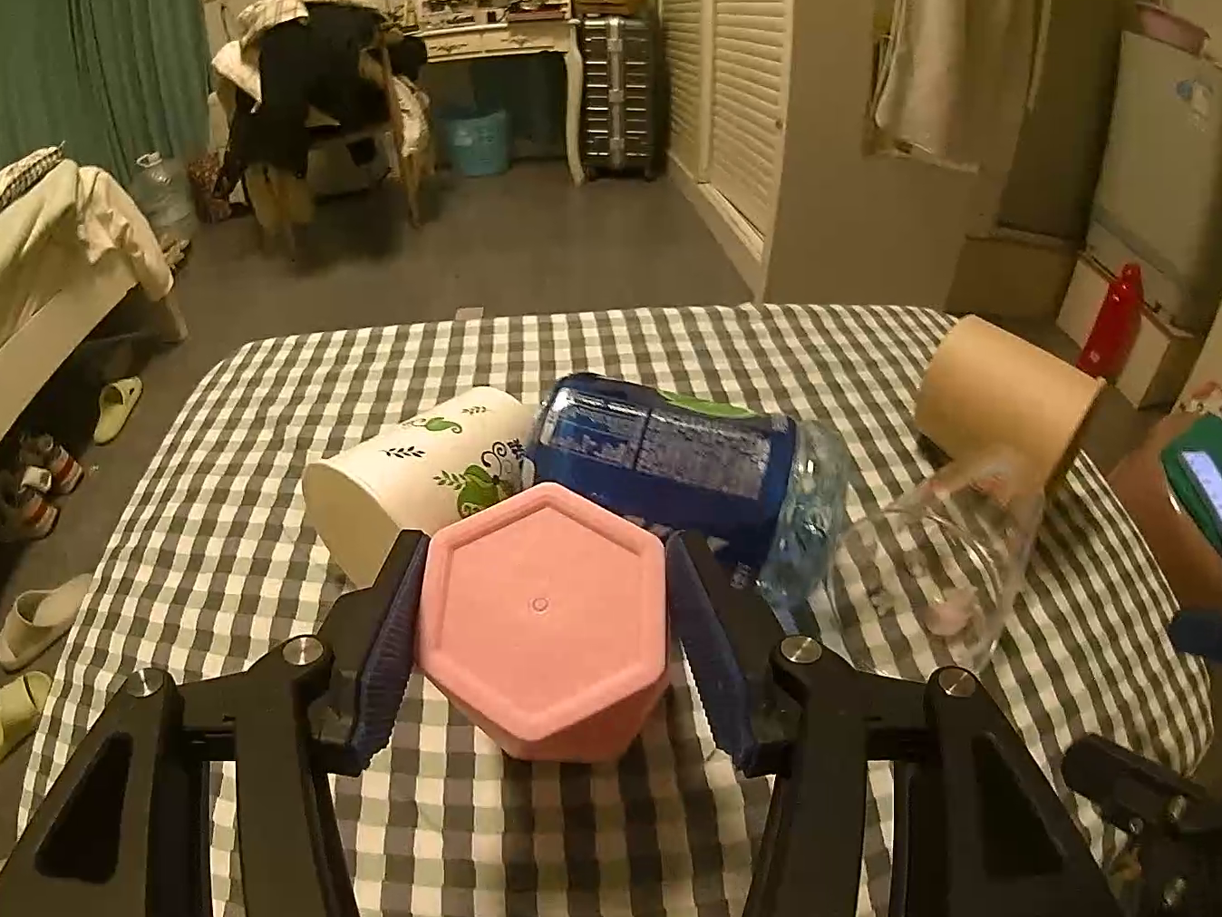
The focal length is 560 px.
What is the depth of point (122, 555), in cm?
21.2
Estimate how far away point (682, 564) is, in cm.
9.9
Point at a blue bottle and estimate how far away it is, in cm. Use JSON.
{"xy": [748, 479], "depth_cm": 15.1}
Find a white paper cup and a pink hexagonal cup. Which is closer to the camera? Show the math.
White paper cup: pixel (431, 471), depth ≈ 17.5 cm
Pink hexagonal cup: pixel (541, 614), depth ≈ 9.6 cm
Comparison: 9.6 < 17.5
Answer: pink hexagonal cup
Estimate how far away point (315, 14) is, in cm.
115.4
